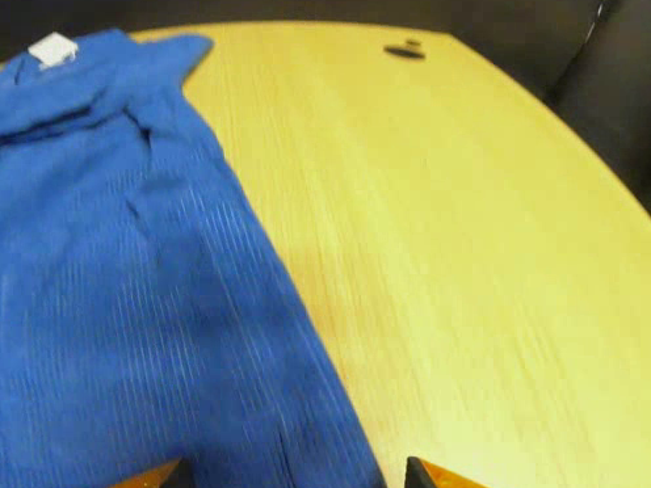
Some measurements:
[request] 30 cm — is the tag located at 53,49 closer than that to the camera?
[reply] no
[request] Estimate, in the real 3D scene, the distance from the tag located at 53,49 to the jacket located at 61,319. Give it in cm.
[reply] 49.9
[request] What is the distance between the camera and the jacket located at 61,319 (cm)?
[reply] 17.7
[request] So how far is the spot at pixel 188,181 from the spot at pixel 122,214 (cm)?
[reply] 4.6
[request] Would you say the spot at pixel 172,221 lies more than 10 cm from where the camera is?
[reply] yes
[request] Distance of the spot at pixel 563,441 relative to the spot at pixel 256,203 (cm)?
[reply] 24.6
